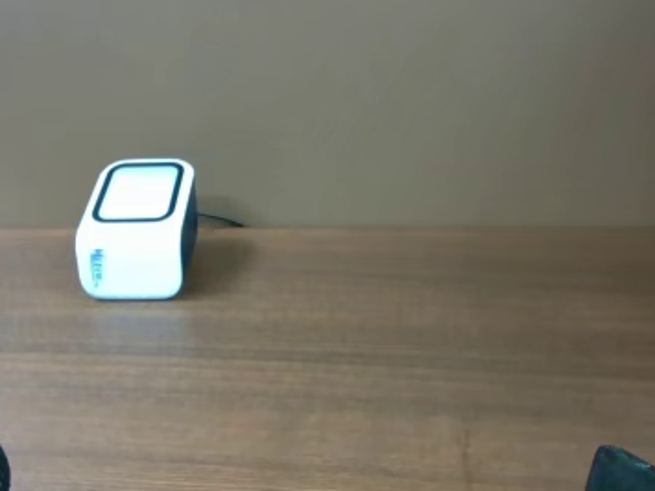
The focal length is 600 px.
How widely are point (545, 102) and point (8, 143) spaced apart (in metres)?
0.543

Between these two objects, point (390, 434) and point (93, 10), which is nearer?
point (390, 434)

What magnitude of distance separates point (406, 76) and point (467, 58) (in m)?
0.057

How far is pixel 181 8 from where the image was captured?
55.0 cm

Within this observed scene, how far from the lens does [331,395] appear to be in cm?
39.4

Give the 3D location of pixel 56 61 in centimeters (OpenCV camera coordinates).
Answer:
(-26.6, -18.0, 57.3)

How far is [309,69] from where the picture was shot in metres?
0.572

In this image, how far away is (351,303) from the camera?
500 millimetres

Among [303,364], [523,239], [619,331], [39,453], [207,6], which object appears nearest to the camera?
[39,453]

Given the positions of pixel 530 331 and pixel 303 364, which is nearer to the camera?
pixel 303 364

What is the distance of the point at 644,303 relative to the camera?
19.54 inches

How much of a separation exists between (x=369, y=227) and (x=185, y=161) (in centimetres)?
20.5

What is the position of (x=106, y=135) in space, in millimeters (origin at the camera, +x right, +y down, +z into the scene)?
(-228, -113, 606)

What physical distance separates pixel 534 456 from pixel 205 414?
199 millimetres

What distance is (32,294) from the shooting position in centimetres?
51.9

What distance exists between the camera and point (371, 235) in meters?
0.622

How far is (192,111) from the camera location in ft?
1.946

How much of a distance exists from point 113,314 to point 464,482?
1.011ft

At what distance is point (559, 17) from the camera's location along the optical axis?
546 millimetres

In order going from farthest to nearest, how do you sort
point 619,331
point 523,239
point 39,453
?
point 523,239
point 619,331
point 39,453

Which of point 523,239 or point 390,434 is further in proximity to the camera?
point 523,239

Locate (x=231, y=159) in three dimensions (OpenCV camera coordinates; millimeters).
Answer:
(-99, -88, 614)

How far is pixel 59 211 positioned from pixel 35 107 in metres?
0.114
